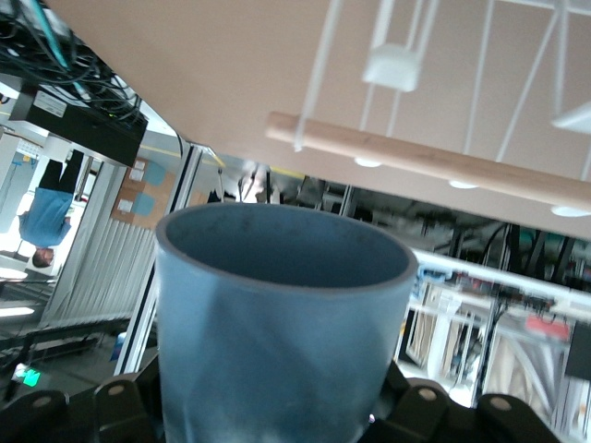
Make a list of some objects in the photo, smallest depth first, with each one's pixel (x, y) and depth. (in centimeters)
1. wooden rod: [519, 182]; 16.8 cm
2. black box: [106, 138]; 77.8 cm

